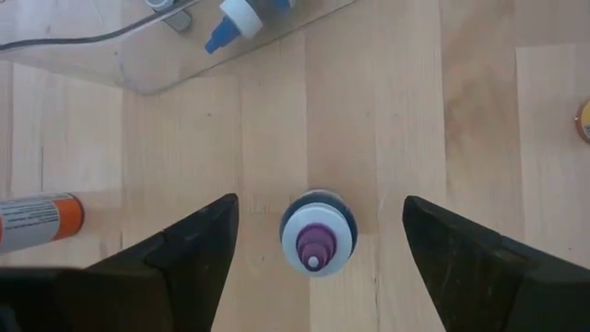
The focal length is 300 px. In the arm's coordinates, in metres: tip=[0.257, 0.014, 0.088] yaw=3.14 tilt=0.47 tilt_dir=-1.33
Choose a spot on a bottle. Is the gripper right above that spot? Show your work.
Bottle: at (318, 233)
Spot straight below the gripper: (323, 215)
Gap right in the image ≈ -0.002 m
Gap up in the image ≈ -0.007 m
Image right, in the arm's axes = (cos(yaw), sin(yaw)) = (cos(3.14), sin(3.14)) = (-1.000, 0.002)
Image up, in the arm's axes = (-sin(yaw), cos(yaw)) = (-0.002, -1.000)
Move = gap right * image right + gap up * image up = -0.002 * (-1.000, 0.002) + (-0.007) * (-0.002, -1.000) = (0.002, 0.007) m
Target = tip + move = (0.257, 0.014) + (0.002, 0.007) = (0.259, 0.021) m
Length of the move = sqrt(0.002^2 + 0.007^2) = 0.007 m
Lined up (within 0.02 m)? 0.007 < 0.02, so yes
